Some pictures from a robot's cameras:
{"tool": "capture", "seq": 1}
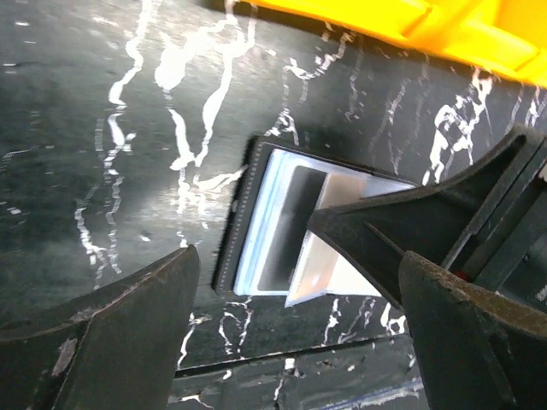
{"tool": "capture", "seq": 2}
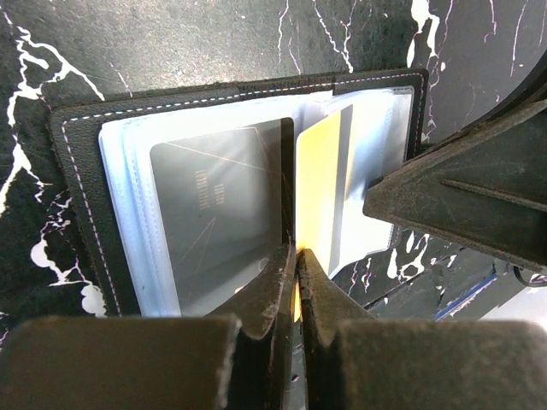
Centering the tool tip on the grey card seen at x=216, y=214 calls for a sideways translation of 2.9 cm to the left.
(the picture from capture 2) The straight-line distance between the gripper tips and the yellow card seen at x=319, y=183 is 3.2 cm.
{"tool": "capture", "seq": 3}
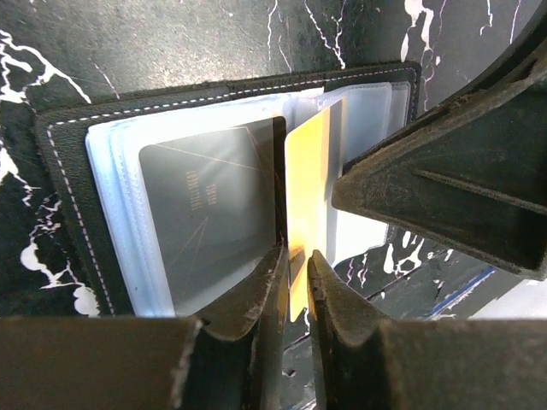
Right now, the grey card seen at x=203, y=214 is 4.1 cm from the gripper tips.
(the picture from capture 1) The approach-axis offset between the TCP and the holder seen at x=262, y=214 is 6.5 cm.
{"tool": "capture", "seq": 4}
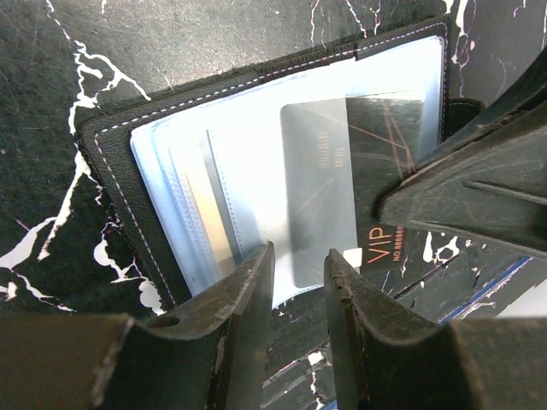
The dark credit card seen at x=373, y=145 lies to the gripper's right.
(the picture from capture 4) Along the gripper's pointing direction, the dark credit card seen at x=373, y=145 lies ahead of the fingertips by 3.4 cm.
